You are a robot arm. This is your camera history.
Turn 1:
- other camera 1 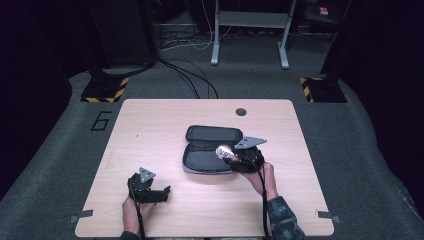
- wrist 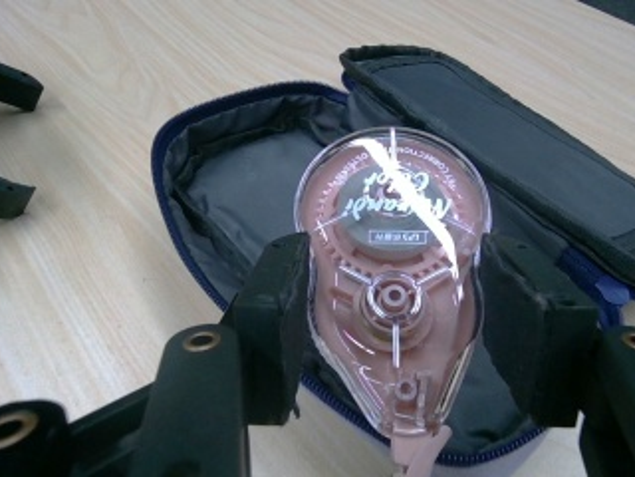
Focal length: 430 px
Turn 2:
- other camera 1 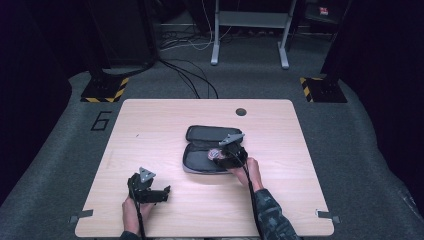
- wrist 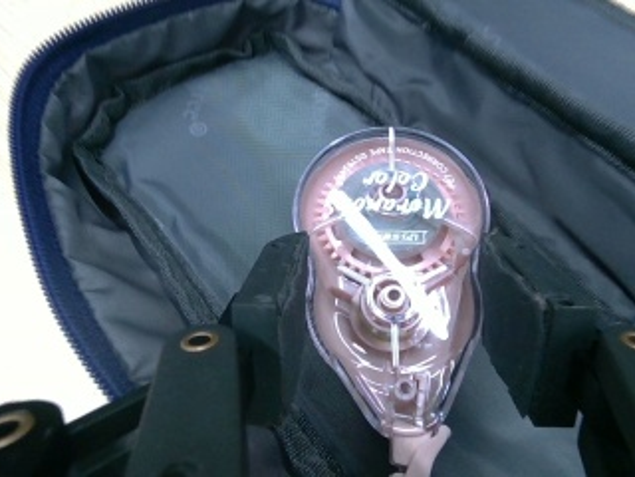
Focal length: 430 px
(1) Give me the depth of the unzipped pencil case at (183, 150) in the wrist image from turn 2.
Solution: ~163 millimetres
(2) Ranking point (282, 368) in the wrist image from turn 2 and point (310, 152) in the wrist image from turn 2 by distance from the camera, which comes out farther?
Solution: point (310, 152) in the wrist image from turn 2
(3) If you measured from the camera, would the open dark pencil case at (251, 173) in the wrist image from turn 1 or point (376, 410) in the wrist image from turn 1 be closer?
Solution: point (376, 410) in the wrist image from turn 1
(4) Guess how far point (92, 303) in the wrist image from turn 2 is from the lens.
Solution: ~112 millimetres
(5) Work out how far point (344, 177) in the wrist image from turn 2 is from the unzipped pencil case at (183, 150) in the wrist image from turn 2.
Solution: ~80 millimetres
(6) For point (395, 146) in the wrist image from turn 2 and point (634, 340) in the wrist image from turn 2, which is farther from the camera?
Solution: point (395, 146) in the wrist image from turn 2
